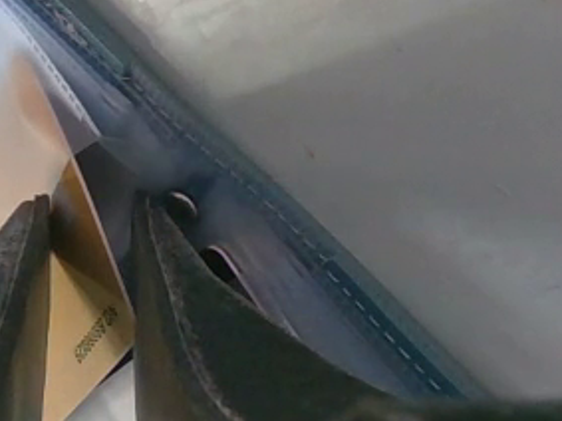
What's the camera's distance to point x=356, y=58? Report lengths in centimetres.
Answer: Roughly 11.7 cm
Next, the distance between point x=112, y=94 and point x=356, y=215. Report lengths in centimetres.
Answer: Roughly 4.2 cm
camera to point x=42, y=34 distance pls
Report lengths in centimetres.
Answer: Roughly 13.4 cm
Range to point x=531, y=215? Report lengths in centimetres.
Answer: Roughly 11.7 cm
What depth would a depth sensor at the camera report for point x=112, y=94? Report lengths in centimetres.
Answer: Roughly 13.5 cm
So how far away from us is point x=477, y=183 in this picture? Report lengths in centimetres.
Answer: Roughly 11.8 cm
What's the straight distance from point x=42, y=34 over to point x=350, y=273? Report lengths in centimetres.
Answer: Roughly 6.1 cm
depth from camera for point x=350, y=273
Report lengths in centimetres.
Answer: Roughly 13.6 cm
